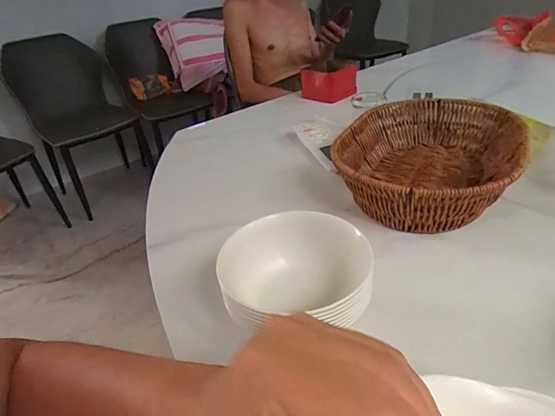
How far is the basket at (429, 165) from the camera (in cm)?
46.2
